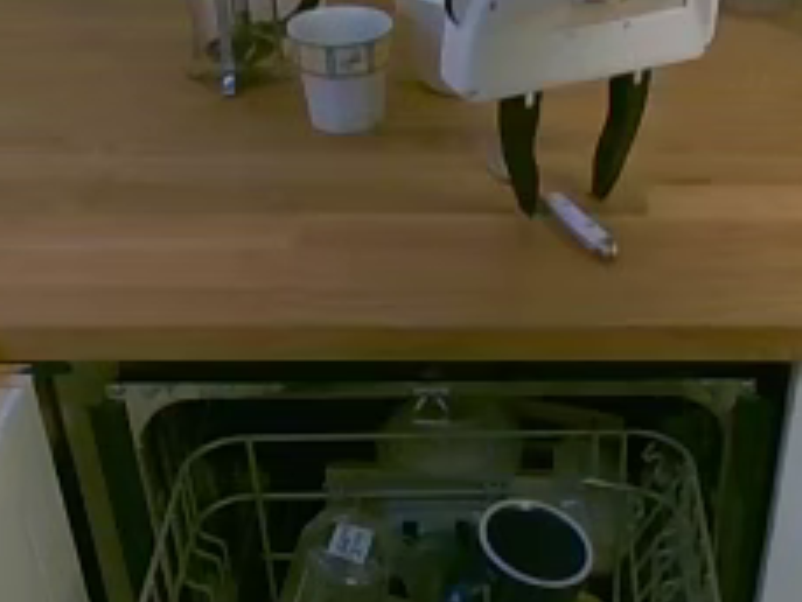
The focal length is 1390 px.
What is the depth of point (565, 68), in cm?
90.5
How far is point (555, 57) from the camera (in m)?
0.896
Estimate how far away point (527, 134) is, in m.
0.930
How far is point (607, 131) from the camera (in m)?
0.985
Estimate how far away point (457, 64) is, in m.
0.870
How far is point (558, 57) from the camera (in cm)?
89.7
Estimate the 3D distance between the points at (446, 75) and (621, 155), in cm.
16.0
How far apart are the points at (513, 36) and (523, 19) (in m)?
0.013
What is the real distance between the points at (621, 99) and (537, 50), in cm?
9.6
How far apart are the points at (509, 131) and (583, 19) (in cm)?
8.6
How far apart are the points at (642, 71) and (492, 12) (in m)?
0.142
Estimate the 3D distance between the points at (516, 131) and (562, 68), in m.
0.051
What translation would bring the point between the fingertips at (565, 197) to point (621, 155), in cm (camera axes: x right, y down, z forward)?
3.9, -2.8, -1.0
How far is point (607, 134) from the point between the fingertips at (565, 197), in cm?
5.3
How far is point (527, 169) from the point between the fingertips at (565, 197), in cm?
5.5
